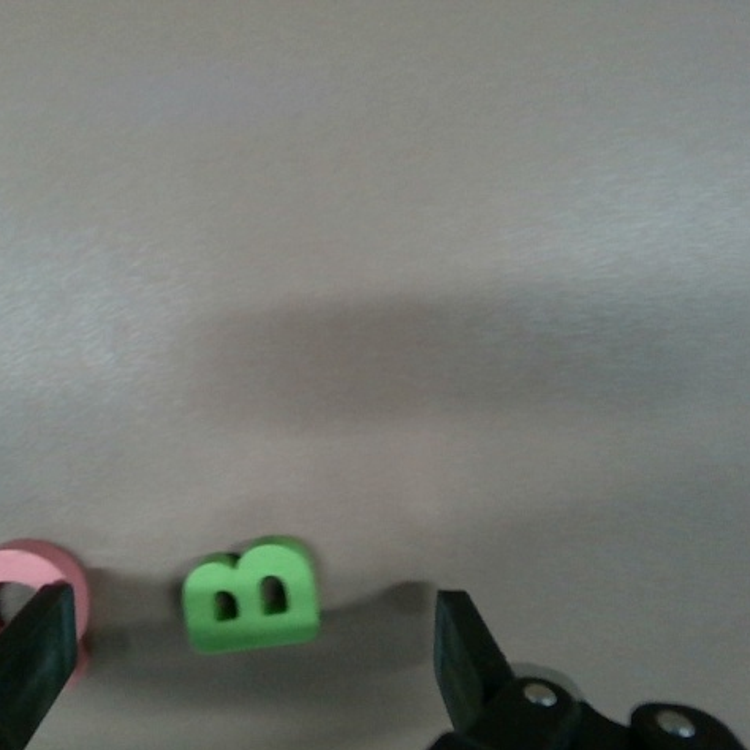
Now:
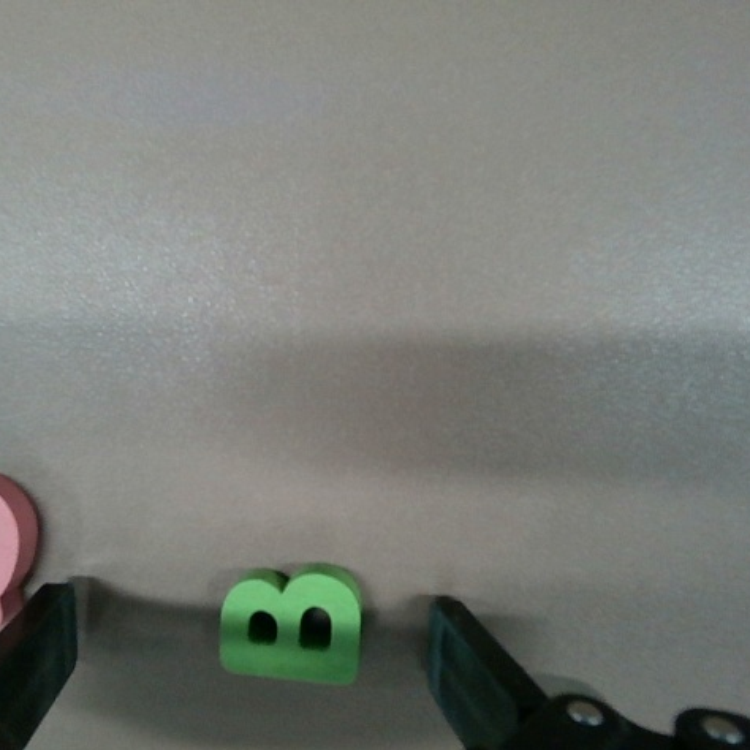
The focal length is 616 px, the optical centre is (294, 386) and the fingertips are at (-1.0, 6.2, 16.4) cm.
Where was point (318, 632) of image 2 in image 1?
[275, 598]
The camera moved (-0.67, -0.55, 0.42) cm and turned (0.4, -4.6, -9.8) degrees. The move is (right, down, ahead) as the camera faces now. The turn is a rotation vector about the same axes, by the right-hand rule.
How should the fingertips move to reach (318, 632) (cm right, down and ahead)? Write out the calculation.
In image 1: (275, 598)
Lens distortion: small
With the camera's turn undone = (275, 598) rotated by (-0.4, 4.6, 9.8) degrees = (288, 600)
Parallax in y = 600 − 632 = -32 px
Pixels from centre = 600 − 386 = 214 px
Depth = (focal length × move down − pixels from centre × move ahead) ÷ parallax = (616 × (-0.55) − 214 × 0.42) ÷ (-32) = (-338.8 − 89.88) ÷ (-32) = -428.68 ÷ (-32) = 13.4 cm
Right of the camera = (x − centre x) × depth ÷ focal length = (318 − 294) × 13.4 ÷ 616 = 0.5 cm
Down from the camera = (y − centre y) × depth ÷ focal length = (632 − 386) × 13.4 ÷ 616 = 5.4 cm
From the fingertips = (right, down, depth) − fingertips = (0.5, 5.4, 13.4) − (-1.0, 6.2, 16.4) = (1.5, -0.8, -3.0) cm
Would the fingertips close on that exact spot? maybe
